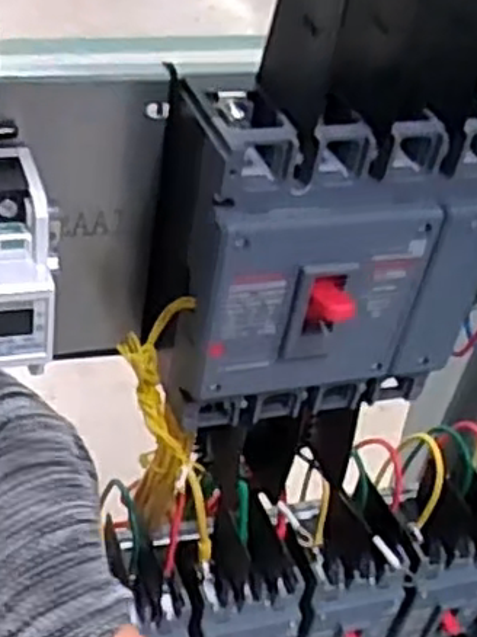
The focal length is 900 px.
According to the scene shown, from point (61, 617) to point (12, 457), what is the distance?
0.052 m

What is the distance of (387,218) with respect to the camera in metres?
0.405

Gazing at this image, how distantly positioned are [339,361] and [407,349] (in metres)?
0.038

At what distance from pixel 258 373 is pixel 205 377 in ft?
0.089

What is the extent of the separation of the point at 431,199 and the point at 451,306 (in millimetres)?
66

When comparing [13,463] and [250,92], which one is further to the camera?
[250,92]

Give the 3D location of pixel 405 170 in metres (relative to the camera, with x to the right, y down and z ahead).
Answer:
(0.073, -0.064, 0.407)

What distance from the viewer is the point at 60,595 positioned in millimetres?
253

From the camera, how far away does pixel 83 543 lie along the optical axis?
264 mm

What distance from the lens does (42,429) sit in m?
0.281

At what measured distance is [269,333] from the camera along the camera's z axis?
0.417m

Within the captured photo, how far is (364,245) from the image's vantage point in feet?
1.334

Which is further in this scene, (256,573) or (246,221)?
(256,573)

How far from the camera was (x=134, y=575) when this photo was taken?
584 millimetres

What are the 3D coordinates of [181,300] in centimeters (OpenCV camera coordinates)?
(-2.8, -0.9, 42.7)

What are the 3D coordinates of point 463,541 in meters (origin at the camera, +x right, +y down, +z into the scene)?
(0.165, 0.165, 0.664)

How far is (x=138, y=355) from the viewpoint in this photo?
447 millimetres

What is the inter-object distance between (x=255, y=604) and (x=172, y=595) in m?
0.058

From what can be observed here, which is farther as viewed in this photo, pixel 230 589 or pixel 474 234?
pixel 230 589

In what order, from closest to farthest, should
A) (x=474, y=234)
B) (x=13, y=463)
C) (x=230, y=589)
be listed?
1. (x=13, y=463)
2. (x=474, y=234)
3. (x=230, y=589)

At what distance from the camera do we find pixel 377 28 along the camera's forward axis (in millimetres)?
388

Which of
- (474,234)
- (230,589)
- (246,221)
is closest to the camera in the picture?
(246,221)

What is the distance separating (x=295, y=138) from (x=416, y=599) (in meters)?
0.423
